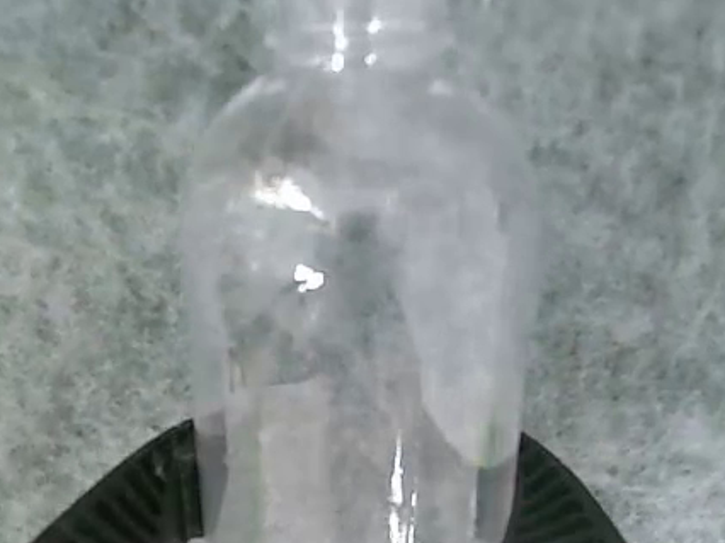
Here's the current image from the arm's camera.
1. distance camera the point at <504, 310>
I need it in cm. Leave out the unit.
11.6
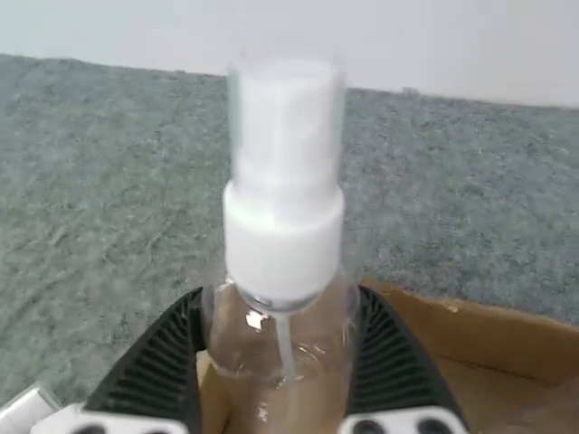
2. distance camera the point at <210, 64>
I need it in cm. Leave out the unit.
33.8
